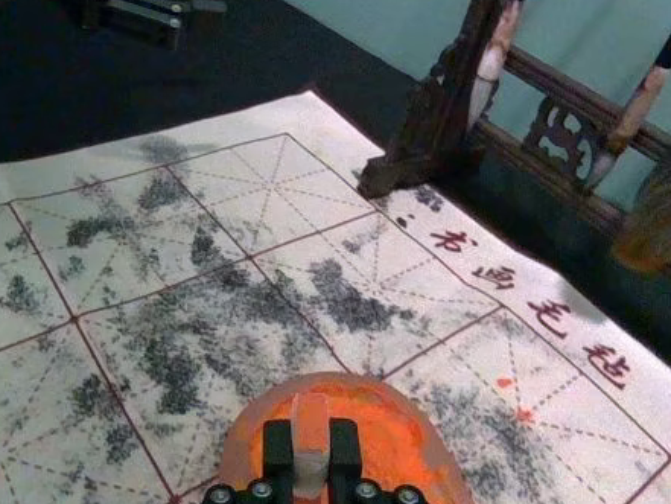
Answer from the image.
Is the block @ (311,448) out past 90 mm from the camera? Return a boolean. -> true
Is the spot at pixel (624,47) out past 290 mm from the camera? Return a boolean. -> true
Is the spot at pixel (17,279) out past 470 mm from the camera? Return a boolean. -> false
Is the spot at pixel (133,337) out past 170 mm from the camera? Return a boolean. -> true
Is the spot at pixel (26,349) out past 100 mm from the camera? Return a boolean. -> true
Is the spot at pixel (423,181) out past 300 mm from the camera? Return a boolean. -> true
